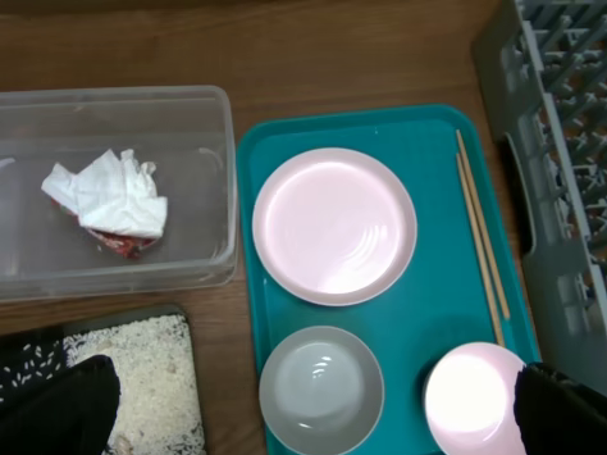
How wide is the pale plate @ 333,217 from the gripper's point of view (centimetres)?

Roughly 18.4 centimetres

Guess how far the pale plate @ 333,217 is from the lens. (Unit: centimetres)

Roughly 49.0 centimetres

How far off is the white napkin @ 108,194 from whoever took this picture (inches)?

Roughly 16.8 inches

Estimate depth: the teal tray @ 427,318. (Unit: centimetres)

Roughly 47.1 centimetres

